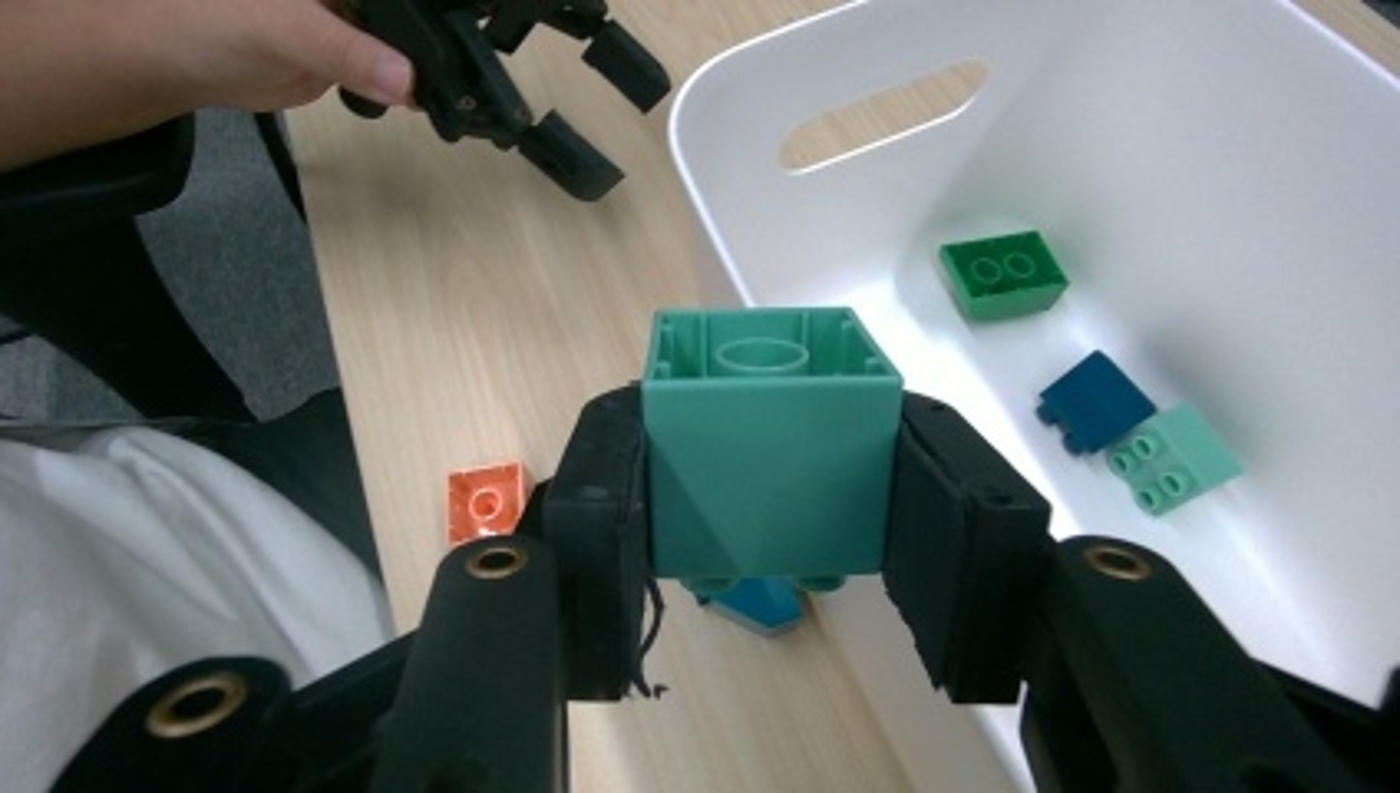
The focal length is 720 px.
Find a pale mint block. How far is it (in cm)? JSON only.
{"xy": [1173, 457], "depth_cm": 26.3}
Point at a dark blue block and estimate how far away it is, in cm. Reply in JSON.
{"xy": [1094, 401], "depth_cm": 28.4}
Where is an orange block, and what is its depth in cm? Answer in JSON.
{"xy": [487, 500], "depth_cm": 29.2}
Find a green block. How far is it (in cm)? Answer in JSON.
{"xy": [1002, 272], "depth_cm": 31.6}
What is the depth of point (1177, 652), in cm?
5.7
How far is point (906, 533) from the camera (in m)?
0.09
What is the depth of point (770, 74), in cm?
22.1
